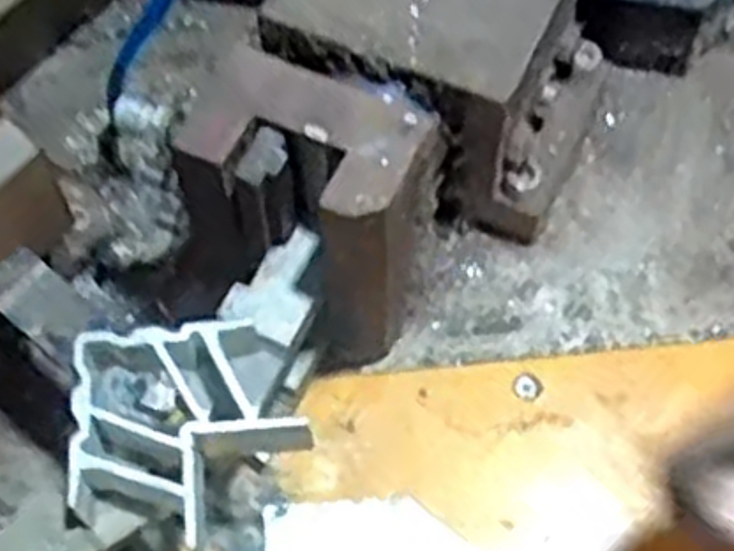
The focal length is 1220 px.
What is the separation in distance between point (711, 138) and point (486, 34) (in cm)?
15.0

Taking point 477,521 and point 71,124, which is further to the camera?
point 71,124

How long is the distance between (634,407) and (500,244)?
9.4 cm

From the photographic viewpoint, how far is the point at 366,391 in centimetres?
50.7

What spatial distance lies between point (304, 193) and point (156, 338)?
7.9 cm

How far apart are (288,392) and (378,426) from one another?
1.66 inches

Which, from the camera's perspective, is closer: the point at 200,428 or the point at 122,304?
the point at 200,428

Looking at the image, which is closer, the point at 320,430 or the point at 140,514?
the point at 140,514

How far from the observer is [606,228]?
0.547 m

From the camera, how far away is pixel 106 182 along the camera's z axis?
0.564m

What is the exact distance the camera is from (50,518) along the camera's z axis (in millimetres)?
421

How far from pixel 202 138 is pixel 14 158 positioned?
0.067 meters

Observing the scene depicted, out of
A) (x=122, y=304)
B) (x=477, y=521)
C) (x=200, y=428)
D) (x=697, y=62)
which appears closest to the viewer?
(x=200, y=428)

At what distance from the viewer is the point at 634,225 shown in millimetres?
548

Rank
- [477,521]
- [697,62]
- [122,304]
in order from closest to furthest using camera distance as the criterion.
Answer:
[477,521]
[122,304]
[697,62]

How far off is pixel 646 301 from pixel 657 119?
9.6cm

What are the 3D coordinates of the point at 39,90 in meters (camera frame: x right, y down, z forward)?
(-0.159, -0.089, 0.586)

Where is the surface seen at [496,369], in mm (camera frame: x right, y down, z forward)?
(54, 40, 512)

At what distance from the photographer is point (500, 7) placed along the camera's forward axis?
1.571 ft

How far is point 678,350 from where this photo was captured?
516mm

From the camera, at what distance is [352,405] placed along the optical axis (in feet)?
1.655

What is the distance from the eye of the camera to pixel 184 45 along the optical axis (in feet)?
1.971

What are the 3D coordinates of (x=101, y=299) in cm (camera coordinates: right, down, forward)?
(-11.7, 1.0, 53.3)
